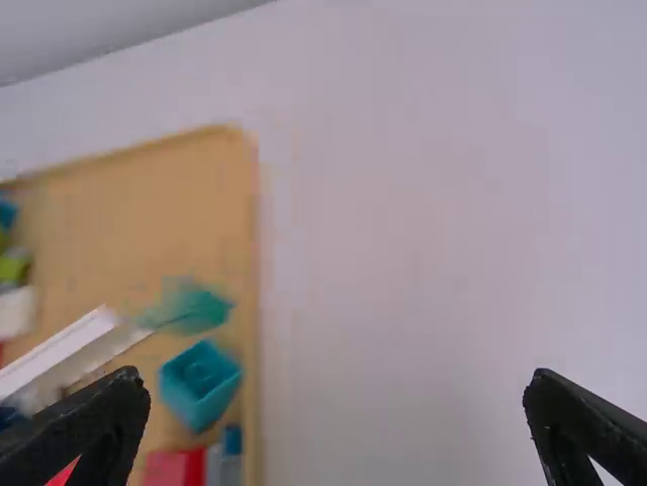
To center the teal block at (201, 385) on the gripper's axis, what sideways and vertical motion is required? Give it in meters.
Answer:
left 0.068 m and down 0.082 m
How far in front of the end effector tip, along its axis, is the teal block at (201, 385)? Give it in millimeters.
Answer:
82 mm
